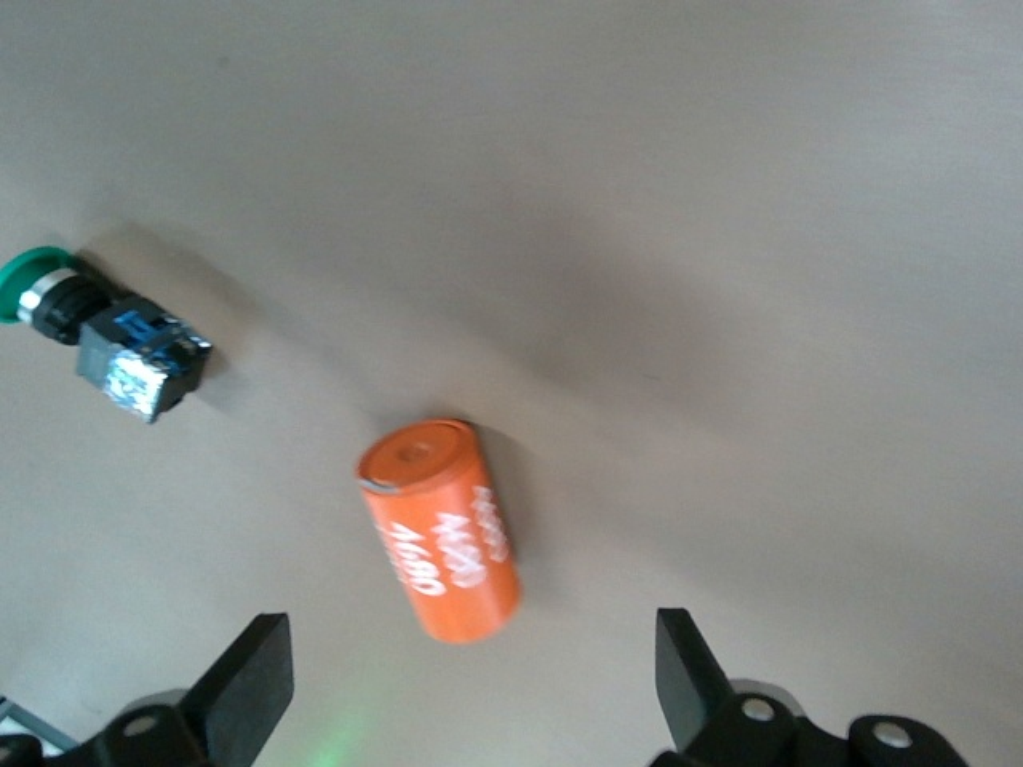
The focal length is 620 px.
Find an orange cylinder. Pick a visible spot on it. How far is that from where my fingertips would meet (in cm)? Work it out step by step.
Where the fingertips would meet: pixel (477, 624), depth ≈ 16.4 cm
Orange cylinder: pixel (445, 528), depth ≈ 22.4 cm
Ahead = object depth − fingertip depth = 22.4 − 16.4 = 6.0 cm
Right of the fingertips ≈ -1.5 cm
Down from the fingertips ≈ -1.3 cm
Total distance = √(ahead² + right² + down²) = √(6.0² + (-1.5)² + (-1.3)²) = 6.3 cm
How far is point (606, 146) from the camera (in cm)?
17.2
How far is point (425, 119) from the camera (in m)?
0.185
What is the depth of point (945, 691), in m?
0.232
